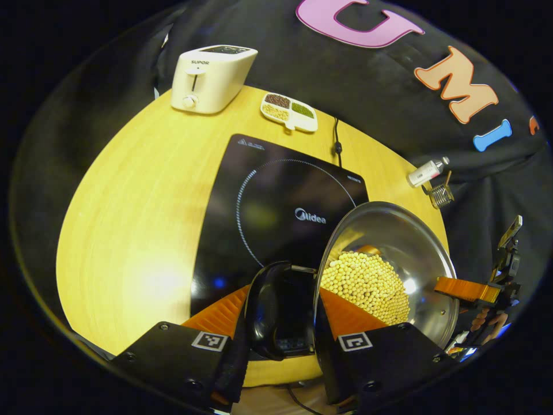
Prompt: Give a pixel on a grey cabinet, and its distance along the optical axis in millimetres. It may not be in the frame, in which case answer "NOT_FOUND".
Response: NOT_FOUND

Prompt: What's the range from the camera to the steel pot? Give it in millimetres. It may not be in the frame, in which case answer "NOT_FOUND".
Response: 200 mm.

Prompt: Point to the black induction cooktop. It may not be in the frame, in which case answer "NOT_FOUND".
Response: x=260, y=207

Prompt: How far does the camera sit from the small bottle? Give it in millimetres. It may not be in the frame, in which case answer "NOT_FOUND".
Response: 466 mm.

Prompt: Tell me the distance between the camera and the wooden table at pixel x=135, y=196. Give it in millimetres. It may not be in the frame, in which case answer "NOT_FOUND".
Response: 211 mm.

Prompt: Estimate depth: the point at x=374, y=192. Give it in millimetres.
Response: 420 mm.

